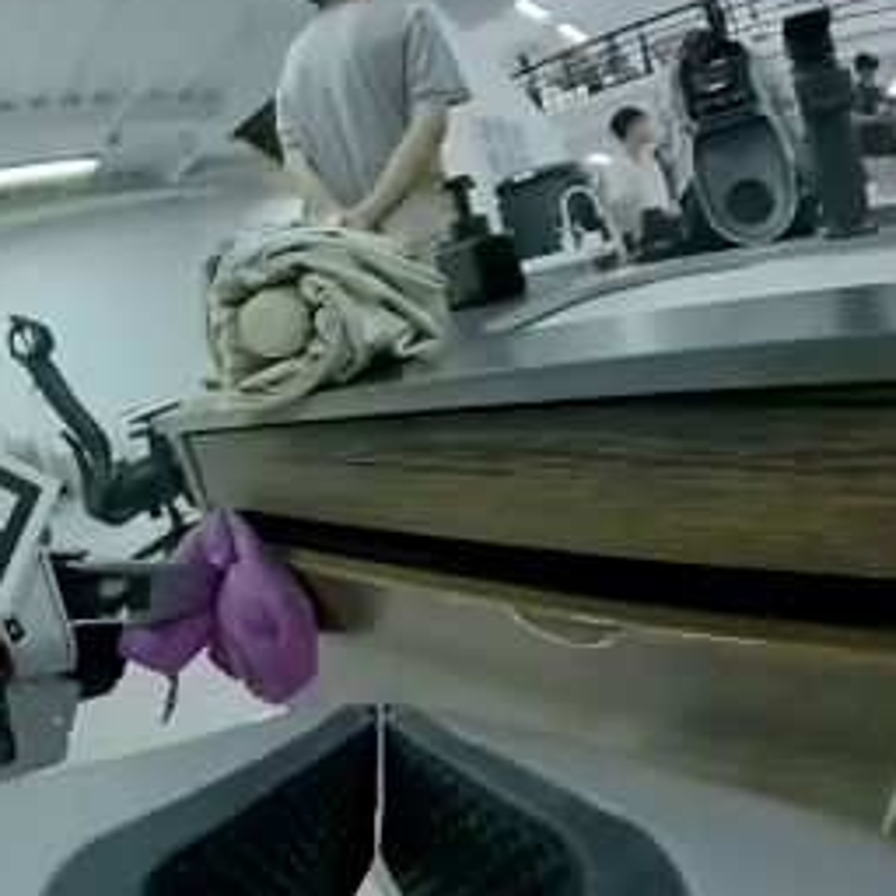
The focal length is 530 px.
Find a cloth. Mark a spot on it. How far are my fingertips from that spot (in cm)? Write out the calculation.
Where the fingertips would meet: at (344, 696), depth ≈ 10.7 cm
Cloth: at (369, 306), depth ≈ 21.5 cm
Forward = object depth - fingertip depth = 21.5 - 10.7 = 10.8 cm
Right of the fingertips ≈ 0.3 cm
Down from the fingertips ≈ -11.2 cm
Distance = sqrt(forward^2 + right^2 + down^2) = sqrt(10.8^2 + 0.3^2 + (-11.2)^2) = 15.6 cm
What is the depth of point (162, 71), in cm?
316.3
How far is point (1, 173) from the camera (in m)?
3.046
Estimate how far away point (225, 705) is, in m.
1.221
